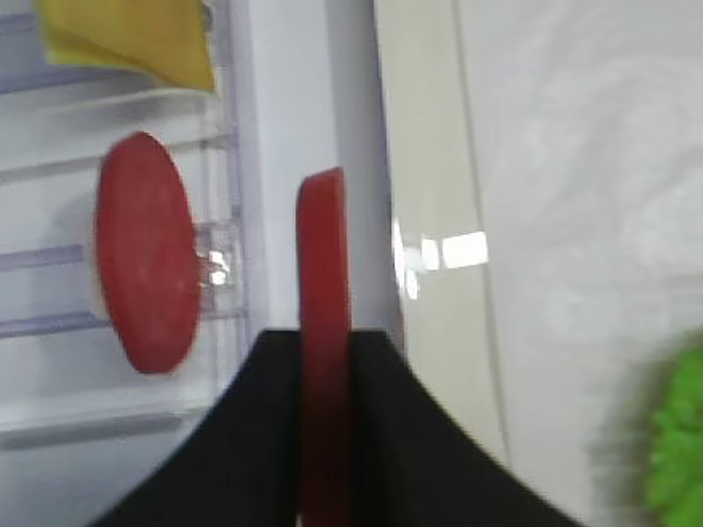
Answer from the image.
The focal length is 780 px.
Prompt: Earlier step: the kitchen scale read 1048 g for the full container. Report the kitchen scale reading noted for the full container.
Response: The kitchen scale read 1048 g for the full container.

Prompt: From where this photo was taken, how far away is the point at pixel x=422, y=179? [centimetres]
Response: 30.5

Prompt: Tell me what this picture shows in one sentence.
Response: It shows a blurry close view of a red bar in front of a pale work area, with a red oval slice, a yellow piece and something bright green around it.

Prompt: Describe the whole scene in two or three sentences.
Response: A long red bar with a dark base reaches up through the middle of the view, over a pale work area. On the left, a red oval slice and a yellow piece sit on a whitish rack or container. On the right is a white, slightly wrinkled surface with something bright green and ruffled at its lower edge.

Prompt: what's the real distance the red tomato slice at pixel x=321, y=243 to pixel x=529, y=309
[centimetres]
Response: 19.1

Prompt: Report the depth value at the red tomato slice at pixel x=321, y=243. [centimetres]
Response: 11.8

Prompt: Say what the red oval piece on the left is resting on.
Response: The red oval piece is resting on a pale rack or container with raised bars.

